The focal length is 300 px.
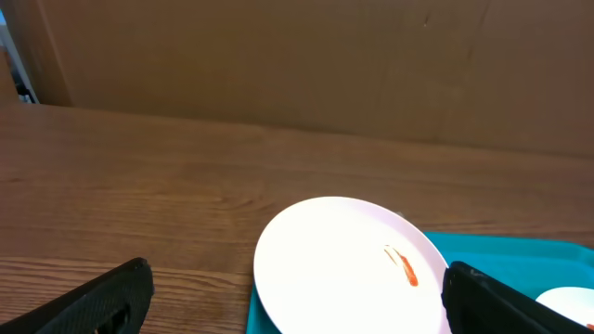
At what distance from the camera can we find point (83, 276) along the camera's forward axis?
0.274 metres

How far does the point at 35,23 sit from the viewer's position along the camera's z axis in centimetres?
51.7

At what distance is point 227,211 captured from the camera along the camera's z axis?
0.373 meters

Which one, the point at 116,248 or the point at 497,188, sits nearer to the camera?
the point at 116,248

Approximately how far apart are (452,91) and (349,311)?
1.562 feet

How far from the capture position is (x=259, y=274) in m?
0.267

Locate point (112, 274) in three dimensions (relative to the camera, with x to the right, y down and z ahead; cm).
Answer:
(-4.9, 2.8, 7.9)

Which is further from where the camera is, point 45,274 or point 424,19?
point 424,19

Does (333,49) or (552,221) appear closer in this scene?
(552,221)

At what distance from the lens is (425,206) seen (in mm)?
422

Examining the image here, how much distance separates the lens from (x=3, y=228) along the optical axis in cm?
31.1

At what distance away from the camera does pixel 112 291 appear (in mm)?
75

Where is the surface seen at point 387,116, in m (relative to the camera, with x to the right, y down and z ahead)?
(0.176, -0.102, 0.597)

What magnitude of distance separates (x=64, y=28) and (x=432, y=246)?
671 millimetres

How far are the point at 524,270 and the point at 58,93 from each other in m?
0.810

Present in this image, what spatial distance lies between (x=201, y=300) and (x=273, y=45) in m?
0.420

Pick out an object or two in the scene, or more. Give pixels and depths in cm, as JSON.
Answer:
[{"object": "cardboard wall", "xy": [297, 65], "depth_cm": 54.0}]

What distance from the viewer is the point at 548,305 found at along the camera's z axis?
292mm
